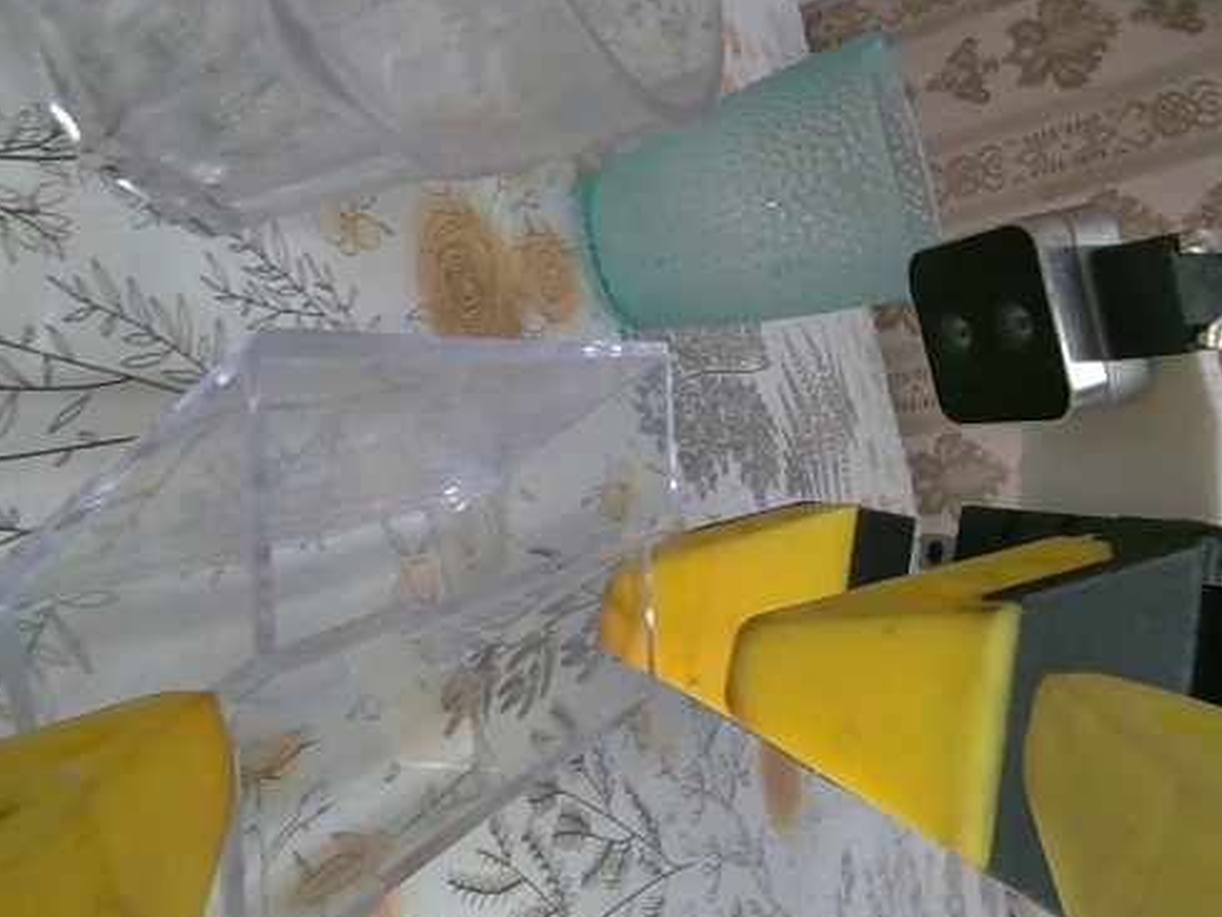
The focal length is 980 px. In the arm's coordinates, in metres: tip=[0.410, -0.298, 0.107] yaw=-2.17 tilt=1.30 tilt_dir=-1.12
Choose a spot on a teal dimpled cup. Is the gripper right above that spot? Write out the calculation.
Teal dimpled cup: pixel (765, 186)
Where the gripper would land: (67, 798)
Gap right in the picture: about 0.110 m
Gap up in the picture: about 0.160 m
Picture right, in the arm's axes = (cos(yaw), sin(yaw)) = (cos(-2.17), sin(-2.17)) = (-0.564, -0.826)
Picture up, in the arm's axes = (-sin(yaw), cos(yaw)) = (0.826, -0.564)
Move = gap right * picture right + gap up * picture up = 0.110 * (-0.564, -0.826) + 0.160 * (0.826, -0.564) = (0.070, -0.181) m
Target = tip + move = (0.410, -0.298) + (0.070, -0.181) = (0.480, -0.479) m
Length of the move = sqrt(0.070^2 + (-0.181)^2) = 0.194 m
Lined up (within 0.02 m)? 0.194 >= 0.02, so no
